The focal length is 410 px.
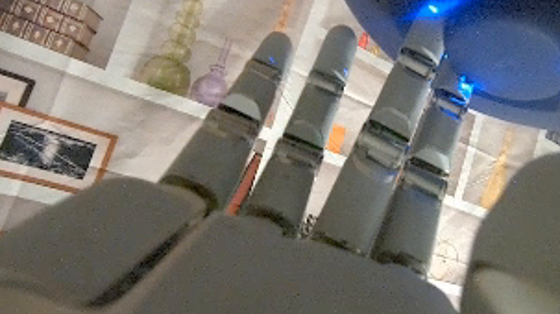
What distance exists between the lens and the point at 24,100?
0.528 metres

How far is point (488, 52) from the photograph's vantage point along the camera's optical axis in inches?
4.83

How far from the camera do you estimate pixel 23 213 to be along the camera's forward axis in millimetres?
537

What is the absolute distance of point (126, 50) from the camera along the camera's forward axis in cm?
55.3

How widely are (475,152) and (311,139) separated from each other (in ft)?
2.191

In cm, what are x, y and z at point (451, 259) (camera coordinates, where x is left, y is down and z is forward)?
(-30.9, 17.1, 69.9)

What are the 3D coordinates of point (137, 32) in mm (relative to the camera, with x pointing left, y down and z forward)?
(168, -143, 554)

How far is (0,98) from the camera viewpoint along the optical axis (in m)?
0.521

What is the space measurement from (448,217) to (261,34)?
0.424 metres

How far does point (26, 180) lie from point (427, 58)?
52.3 centimetres

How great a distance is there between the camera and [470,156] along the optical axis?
695mm

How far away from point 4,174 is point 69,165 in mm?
59

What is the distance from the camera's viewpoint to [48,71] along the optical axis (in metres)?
0.531

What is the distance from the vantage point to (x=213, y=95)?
1.901ft

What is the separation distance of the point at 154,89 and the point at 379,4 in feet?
1.510

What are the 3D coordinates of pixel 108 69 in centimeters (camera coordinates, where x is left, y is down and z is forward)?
(19.8, -9.9, 54.8)

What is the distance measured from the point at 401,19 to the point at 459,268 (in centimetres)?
66.9

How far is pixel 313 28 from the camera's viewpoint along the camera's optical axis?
0.612 metres
